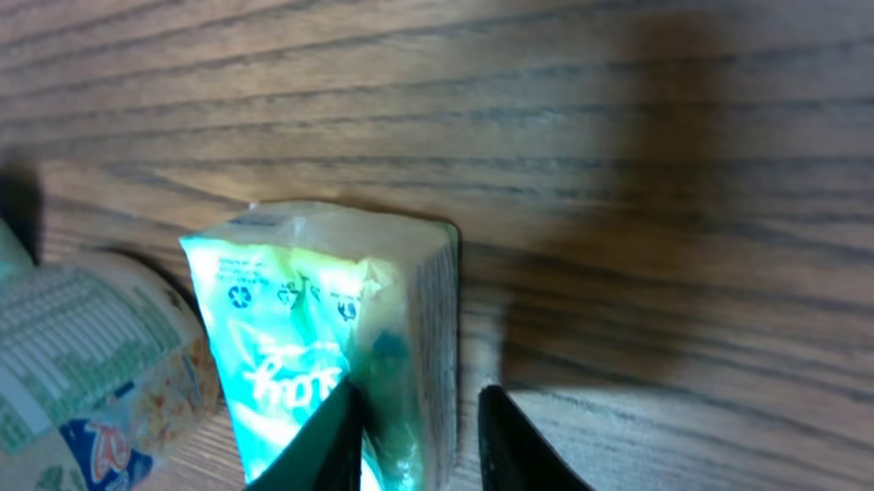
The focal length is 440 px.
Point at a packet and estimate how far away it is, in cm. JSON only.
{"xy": [325, 278], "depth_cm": 8.3}
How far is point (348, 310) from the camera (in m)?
0.08
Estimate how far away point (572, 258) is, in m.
0.09
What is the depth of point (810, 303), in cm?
7.4
